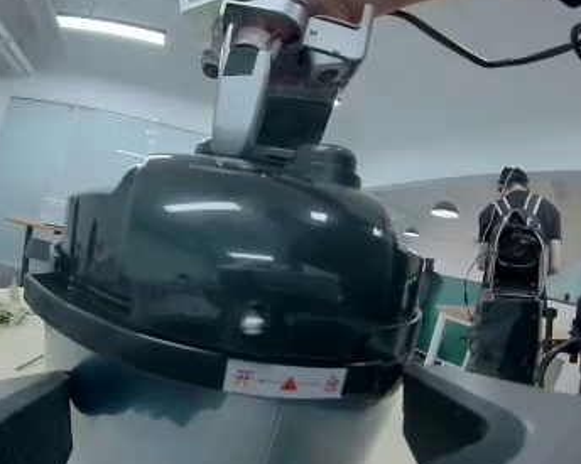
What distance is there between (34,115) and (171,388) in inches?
189.07

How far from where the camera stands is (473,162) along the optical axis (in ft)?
9.352

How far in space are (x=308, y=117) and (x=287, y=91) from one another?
1.21 inches

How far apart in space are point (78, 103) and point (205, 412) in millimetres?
4644

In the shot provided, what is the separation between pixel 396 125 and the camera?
13.219ft

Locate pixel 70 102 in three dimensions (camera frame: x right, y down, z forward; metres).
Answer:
(-3.209, -2.073, 2.783)

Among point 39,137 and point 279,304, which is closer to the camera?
point 279,304

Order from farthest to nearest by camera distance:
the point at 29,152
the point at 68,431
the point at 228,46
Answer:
the point at 29,152
the point at 228,46
the point at 68,431

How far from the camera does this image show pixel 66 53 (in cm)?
265.9

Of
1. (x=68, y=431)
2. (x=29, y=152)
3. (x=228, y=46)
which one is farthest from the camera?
(x=29, y=152)

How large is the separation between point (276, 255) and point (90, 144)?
430.6cm

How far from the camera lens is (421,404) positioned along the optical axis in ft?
0.243

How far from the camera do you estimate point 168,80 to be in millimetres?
3507

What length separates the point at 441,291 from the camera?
2.978m

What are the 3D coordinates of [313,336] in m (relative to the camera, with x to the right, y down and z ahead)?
(0.007, 0.030, 0.069)

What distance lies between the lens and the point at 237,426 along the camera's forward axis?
0.193 ft

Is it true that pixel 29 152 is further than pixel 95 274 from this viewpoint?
Yes

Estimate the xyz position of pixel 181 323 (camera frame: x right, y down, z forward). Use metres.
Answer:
(-0.029, 0.025, 0.061)

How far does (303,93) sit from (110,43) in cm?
492.9

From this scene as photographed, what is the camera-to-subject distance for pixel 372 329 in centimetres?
7.7

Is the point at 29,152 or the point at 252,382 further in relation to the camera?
the point at 29,152

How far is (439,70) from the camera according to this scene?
10.498ft
